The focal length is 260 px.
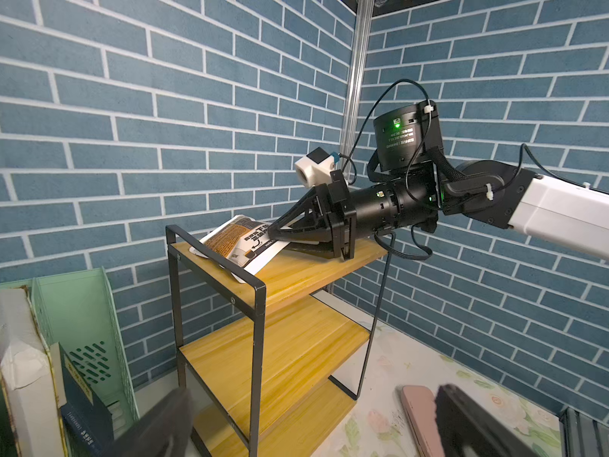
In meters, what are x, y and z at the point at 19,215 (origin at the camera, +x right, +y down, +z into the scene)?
(-0.389, -0.016, 0.366)

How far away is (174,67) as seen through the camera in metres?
0.47

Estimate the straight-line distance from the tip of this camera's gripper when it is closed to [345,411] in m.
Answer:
0.52

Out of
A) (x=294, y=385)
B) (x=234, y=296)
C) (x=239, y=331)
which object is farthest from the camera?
(x=239, y=331)

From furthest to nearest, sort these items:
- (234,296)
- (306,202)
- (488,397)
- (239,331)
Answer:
(488,397), (239,331), (306,202), (234,296)

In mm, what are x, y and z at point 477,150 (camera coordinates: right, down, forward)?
(430, -179, 632)

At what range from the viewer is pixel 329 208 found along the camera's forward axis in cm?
26.7

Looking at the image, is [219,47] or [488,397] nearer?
[219,47]

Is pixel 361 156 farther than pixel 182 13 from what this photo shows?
Yes

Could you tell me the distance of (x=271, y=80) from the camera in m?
0.62

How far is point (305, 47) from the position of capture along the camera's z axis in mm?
671

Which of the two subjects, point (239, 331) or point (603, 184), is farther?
point (603, 184)

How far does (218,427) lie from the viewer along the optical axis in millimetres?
460

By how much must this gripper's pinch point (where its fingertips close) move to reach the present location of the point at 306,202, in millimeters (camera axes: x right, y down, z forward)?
(-1, -82, 189)

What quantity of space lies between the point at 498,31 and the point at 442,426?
0.78 metres

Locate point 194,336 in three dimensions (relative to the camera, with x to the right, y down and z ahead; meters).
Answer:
(-0.270, 0.250, 0.626)

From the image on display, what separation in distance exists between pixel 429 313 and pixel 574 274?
1.129 ft

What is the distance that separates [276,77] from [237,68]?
0.10m

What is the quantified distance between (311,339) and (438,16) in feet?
2.54

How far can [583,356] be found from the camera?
542 millimetres

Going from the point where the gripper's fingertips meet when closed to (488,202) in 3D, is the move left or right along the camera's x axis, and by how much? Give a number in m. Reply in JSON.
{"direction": "right", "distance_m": 0.182}

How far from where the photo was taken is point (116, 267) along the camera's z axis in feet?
1.51

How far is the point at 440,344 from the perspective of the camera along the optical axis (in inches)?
29.51

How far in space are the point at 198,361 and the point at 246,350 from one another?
0.239 ft

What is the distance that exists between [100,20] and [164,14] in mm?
94

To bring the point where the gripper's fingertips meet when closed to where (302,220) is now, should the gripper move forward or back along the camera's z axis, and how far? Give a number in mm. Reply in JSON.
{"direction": "forward", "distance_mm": 215}

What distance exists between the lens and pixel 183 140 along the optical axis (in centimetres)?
50.6
